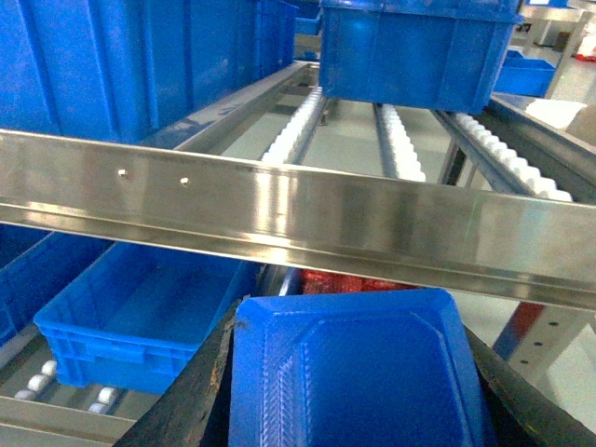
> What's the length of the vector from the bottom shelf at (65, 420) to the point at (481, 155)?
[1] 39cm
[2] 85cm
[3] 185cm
[2] 85cm
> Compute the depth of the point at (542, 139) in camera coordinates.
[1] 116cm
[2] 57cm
[2] 57cm
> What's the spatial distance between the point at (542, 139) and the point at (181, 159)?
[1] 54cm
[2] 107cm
[1] 54cm
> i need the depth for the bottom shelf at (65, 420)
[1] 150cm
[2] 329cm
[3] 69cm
[3] 69cm
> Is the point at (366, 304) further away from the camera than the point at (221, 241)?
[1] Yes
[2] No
[2] No
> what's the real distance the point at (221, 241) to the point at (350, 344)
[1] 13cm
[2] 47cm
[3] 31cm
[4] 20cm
[3] 31cm
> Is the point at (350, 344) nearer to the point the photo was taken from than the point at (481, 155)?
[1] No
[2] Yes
[2] Yes
